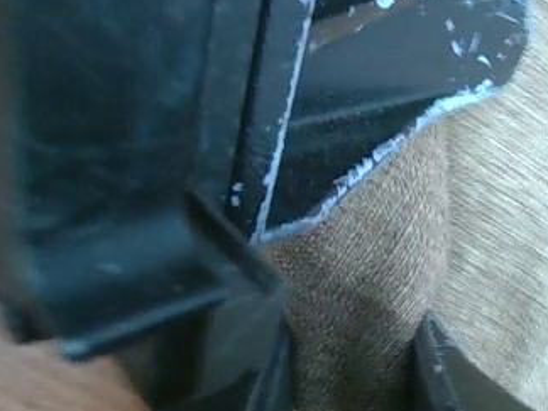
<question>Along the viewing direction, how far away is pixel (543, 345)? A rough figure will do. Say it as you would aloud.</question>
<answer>sixteen centimetres</answer>
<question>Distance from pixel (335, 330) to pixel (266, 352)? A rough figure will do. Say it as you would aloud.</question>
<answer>two centimetres</answer>
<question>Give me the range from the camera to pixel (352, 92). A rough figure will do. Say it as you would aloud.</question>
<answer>nine centimetres</answer>
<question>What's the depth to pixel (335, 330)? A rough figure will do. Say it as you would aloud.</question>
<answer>thirteen centimetres</answer>
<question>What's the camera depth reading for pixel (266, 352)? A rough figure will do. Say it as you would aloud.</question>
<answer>eleven centimetres</answer>
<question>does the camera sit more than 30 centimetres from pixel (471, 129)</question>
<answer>no</answer>
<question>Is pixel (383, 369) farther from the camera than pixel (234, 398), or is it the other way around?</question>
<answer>pixel (383, 369)</answer>
